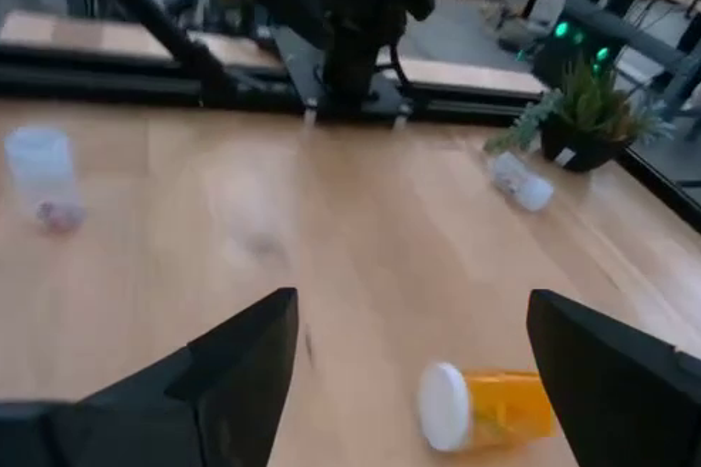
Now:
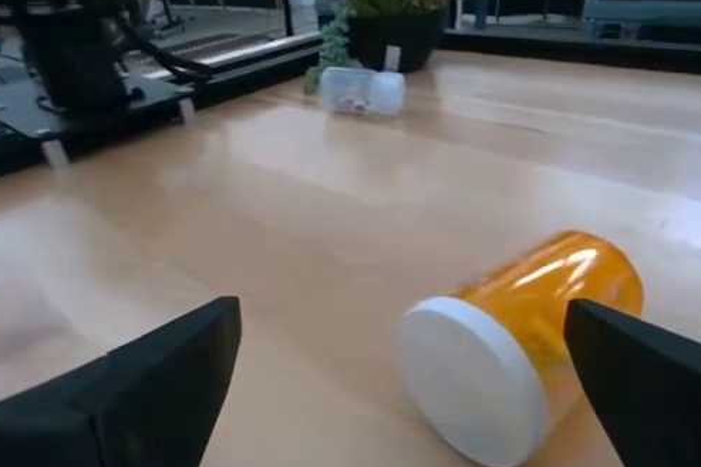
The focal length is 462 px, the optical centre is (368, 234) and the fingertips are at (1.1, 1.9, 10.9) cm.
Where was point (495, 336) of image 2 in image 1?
[463, 402]
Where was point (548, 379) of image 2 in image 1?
[475, 431]
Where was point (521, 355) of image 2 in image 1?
[468, 416]
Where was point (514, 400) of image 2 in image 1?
[456, 429]
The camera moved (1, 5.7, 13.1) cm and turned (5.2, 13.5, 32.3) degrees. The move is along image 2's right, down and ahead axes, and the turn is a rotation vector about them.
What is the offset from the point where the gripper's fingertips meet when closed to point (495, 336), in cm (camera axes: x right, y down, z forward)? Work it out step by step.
Match in image 1: (463, 402)
Lens distortion: small
With the camera's turn undone = (463, 402) rotated by (-5.2, -13.5, -32.3) degrees = (445, 393)
Parallax in y = 393 - 336 = 57 px
Pixels from centre = 393 - 234 = 159 px
Depth = (focal length · move down - pixels from centre · move ahead) / parallax = (462 · 5.7 - 159 · 13.1) / 57 = (2633.4 - 2082.9) / 57 = 550.5 / 57 = 9.7 cm
Right of the camera = (x - centre x) · depth / focal length = (495 - 368) · 9.7 / 462 = 2.7 cm
Down from the camera = (y - centre y) · depth / focal length = (336 - 234) · 9.7 / 462 = 2.1 cm
From the fingertips = (right, down, depth) - fingertips = (2.7, 2.1, 9.7) - (1.1, 1.9, 10.9) = (1.6, 0.2, -1.2) cm
If I closed now, would that point be between the fingertips? yes
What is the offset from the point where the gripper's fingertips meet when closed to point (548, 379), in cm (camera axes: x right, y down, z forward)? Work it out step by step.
Match in image 1: (475, 431)
Lens distortion: small
With the camera's turn undone = (475, 431) rotated by (-5.2, -13.5, -32.3) degrees = (469, 410)
Parallax in x = 469 - 548 = -79 px
Pixels from centre = 469 - 368 = 101 px
Depth = (focal length · move right - pixels from centre · move ahead) / parallax = (462 · 1 - 101 · 13.1) / (-79) = (462 - 1323.1) / (-79) = -861.1 / (-79) = 10.9 cm
Right of the camera = (x - centre x) · depth / focal length = (548 - 368) · 10.9 / 462 = 4.2 cm
Down from the camera = (y - centre y) · depth / focal length = (379 - 234) · 10.9 / 462 = 3.4 cm
From the fingertips = (right, down, depth) - fingertips = (4.2, 3.4, 10.9) - (1.1, 1.9, 10.9) = (3.1, 1.5, 0.0) cm
If I closed now, would that point be between the fingertips? maybe
